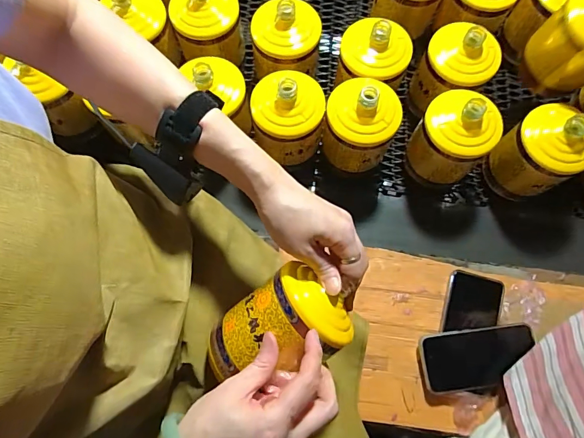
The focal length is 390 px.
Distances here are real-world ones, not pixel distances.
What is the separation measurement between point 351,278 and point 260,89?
298 mm

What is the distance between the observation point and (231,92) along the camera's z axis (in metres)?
0.570

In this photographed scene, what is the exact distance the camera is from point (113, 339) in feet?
1.103

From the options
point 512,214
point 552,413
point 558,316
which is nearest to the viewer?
point 552,413

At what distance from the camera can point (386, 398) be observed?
0.552 metres

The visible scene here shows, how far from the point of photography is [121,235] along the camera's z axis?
14.25 inches

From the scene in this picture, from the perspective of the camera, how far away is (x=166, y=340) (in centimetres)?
37.0

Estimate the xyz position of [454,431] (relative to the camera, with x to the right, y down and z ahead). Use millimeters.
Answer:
(223, 292, 542)

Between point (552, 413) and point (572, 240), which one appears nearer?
point (552, 413)

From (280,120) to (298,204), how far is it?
0.195 m

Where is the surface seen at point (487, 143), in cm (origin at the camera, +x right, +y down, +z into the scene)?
(25.0, -9.7, 50.4)

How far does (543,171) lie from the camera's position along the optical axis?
51.6 centimetres

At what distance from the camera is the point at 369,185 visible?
2.105 ft

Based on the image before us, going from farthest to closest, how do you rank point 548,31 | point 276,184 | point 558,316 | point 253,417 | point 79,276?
point 558,316
point 548,31
point 276,184
point 253,417
point 79,276

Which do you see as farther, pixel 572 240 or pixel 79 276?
pixel 572 240

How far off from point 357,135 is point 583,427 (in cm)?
42.7

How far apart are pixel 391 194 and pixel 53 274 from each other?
0.532m

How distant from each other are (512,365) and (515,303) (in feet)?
0.304

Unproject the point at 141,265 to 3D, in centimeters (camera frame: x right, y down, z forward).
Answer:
(-14.1, 4.4, 36.9)

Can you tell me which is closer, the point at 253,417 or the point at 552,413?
the point at 253,417

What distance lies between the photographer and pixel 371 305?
58.4 cm

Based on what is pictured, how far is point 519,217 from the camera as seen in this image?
64.6 centimetres

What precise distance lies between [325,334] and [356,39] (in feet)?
1.339
